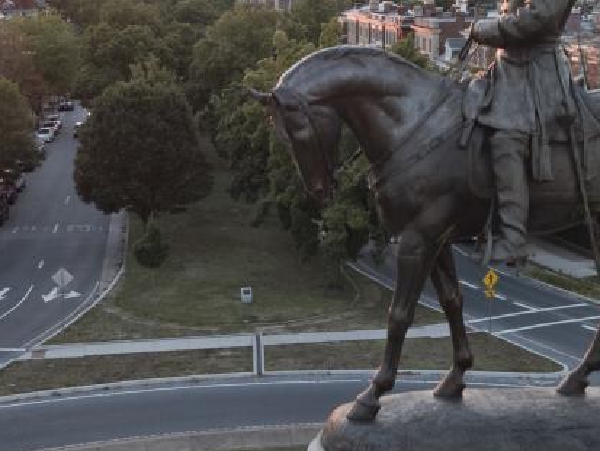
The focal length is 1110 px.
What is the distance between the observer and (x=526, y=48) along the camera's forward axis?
14.5 m

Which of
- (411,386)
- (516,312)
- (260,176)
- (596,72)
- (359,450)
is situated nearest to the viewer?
(359,450)

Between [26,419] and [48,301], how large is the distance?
17252mm

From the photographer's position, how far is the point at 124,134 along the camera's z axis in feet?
183

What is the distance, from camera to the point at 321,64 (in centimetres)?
1419

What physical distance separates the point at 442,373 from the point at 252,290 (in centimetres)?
1513

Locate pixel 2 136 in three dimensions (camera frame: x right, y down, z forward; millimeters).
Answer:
(-17750, -5323, 65569)

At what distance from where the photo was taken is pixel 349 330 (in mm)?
40956

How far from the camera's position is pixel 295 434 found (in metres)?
26.6

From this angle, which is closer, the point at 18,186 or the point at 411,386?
the point at 411,386

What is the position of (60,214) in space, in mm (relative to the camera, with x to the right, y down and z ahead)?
(-14938, -685, 68873)

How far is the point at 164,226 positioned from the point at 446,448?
50.0m

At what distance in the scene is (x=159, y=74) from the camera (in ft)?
244

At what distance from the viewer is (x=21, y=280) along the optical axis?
51709 mm

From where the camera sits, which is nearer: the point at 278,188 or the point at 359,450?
the point at 359,450

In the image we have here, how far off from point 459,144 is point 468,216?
976mm

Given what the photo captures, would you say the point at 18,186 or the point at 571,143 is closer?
the point at 571,143

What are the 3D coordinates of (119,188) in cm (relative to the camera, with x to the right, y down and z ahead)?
(-913, -188, 5601)

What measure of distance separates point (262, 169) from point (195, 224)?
983 centimetres

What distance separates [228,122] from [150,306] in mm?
17782

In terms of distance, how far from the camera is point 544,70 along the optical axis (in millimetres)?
14472

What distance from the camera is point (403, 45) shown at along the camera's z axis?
49.5m

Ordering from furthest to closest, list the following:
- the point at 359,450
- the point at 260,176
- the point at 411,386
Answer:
1. the point at 260,176
2. the point at 411,386
3. the point at 359,450
